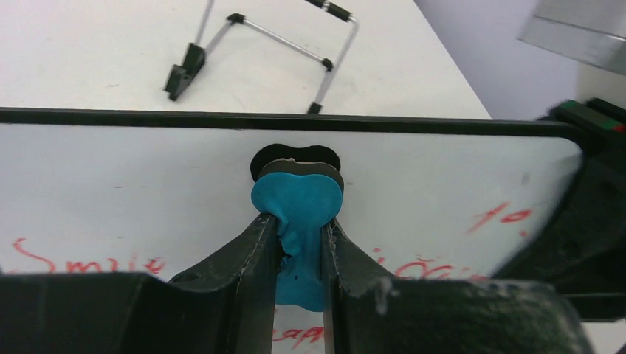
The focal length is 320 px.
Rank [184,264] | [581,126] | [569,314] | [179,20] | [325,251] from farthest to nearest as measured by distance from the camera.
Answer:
[179,20] → [184,264] → [581,126] → [325,251] → [569,314]

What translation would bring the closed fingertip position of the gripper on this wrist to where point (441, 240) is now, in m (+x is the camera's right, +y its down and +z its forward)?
(0.070, 0.012, 0.008)

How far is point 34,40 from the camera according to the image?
336 mm

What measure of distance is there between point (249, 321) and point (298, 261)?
0.050 m

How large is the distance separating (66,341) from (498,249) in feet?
0.587

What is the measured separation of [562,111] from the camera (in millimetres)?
145

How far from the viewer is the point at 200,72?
38.5cm

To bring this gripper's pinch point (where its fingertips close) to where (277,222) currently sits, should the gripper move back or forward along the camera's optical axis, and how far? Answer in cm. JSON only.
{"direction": "back", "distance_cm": 2.0}

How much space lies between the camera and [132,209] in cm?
14.7

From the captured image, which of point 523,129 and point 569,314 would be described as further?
point 523,129

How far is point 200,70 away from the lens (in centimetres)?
38.7

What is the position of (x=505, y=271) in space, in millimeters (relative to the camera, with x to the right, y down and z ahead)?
(103, 48, 168)

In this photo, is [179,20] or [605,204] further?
[179,20]

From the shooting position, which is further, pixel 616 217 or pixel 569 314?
pixel 616 217

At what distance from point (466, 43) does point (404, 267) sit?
0.547 m

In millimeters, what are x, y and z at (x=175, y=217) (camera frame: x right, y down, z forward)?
(-64, 17, 149)

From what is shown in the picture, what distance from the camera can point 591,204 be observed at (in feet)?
0.422

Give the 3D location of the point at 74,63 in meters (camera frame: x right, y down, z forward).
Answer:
(-0.254, -0.126, 0.340)

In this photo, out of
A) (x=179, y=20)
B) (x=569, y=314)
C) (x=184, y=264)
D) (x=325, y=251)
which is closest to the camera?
(x=569, y=314)

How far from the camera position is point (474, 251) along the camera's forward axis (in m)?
0.162

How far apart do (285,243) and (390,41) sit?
1.623 feet

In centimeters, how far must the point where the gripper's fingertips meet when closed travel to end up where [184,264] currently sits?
6.8

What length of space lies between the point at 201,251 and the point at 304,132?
3.22 inches

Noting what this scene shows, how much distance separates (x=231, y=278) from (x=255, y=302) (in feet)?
0.072

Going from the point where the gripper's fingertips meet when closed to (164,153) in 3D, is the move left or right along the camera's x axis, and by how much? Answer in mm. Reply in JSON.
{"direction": "left", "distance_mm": 55}

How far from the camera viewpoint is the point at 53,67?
331mm

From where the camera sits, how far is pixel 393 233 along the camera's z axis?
155 millimetres
